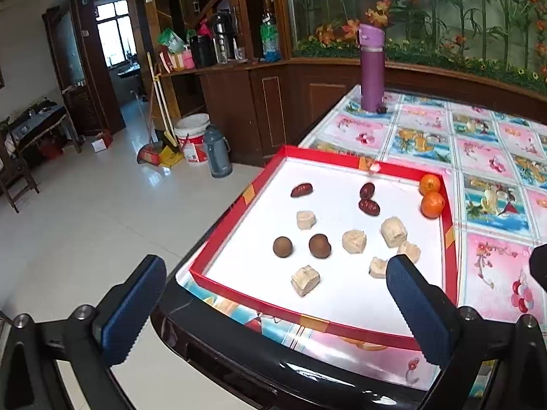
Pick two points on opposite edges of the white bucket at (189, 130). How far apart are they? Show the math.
Physical size: about 38.5 cm
Edge pixels: (191, 114), (191, 163)
Size in the image = 163 - 114 = 49 px
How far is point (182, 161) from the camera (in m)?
2.048
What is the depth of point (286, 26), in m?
1.335
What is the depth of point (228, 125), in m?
1.747
